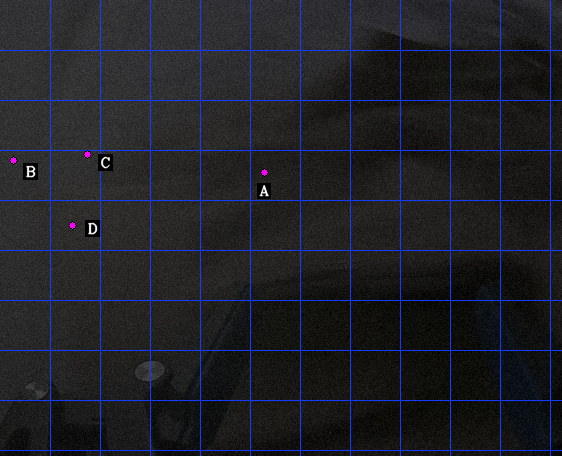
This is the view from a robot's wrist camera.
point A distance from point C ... 115 mm
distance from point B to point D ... 71 mm
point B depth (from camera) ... 222 mm
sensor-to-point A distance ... 206 mm
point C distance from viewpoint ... 232 mm
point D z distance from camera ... 206 mm
